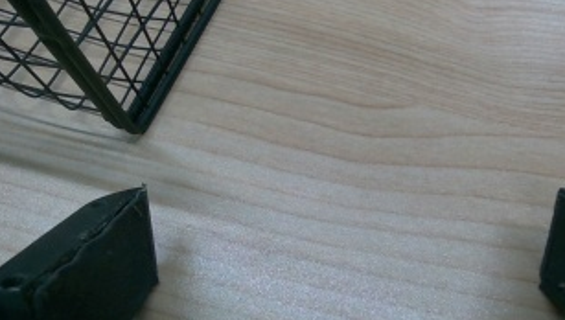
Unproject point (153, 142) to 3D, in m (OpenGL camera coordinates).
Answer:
(-0.036, 0.005, -0.116)

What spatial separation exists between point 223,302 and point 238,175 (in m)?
0.033

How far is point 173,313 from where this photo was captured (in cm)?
9.3

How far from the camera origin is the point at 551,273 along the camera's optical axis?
0.079m

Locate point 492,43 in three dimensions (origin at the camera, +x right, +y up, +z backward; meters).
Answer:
(0.067, 0.038, -0.125)

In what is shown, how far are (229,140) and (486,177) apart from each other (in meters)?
0.071

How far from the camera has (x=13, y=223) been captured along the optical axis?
108 mm

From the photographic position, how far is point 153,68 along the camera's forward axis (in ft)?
0.410

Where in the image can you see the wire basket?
(80,39)

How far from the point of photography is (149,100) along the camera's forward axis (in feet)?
0.399

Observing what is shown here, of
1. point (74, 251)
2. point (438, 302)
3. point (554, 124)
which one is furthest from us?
point (554, 124)

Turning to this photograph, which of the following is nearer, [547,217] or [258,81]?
[547,217]

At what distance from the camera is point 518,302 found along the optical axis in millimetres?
87

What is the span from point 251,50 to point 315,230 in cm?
6.4

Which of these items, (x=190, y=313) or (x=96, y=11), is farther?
(x=96, y=11)

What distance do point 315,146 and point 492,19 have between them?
0.076m

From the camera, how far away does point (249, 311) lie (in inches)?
3.61

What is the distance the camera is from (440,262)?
9.3cm
